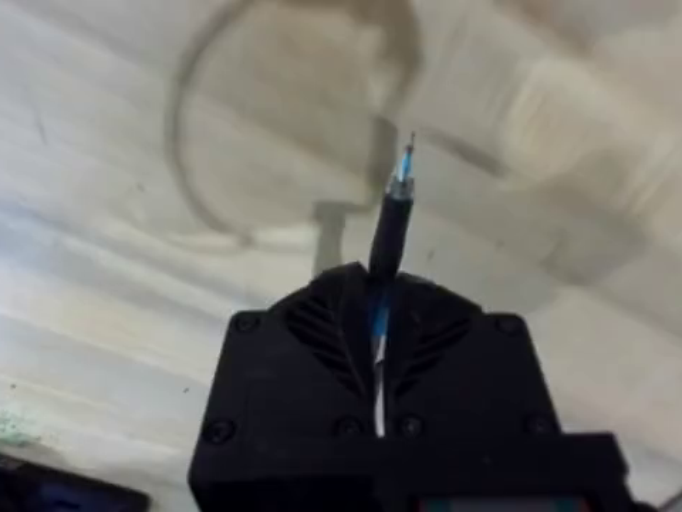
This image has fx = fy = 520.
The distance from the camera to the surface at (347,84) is 22.4 cm.
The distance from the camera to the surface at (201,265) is 26.5 cm.
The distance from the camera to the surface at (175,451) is 32.5 cm.
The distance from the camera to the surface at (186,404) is 30.8 cm.
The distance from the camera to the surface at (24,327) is 27.8 cm.
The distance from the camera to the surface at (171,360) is 29.3 cm.
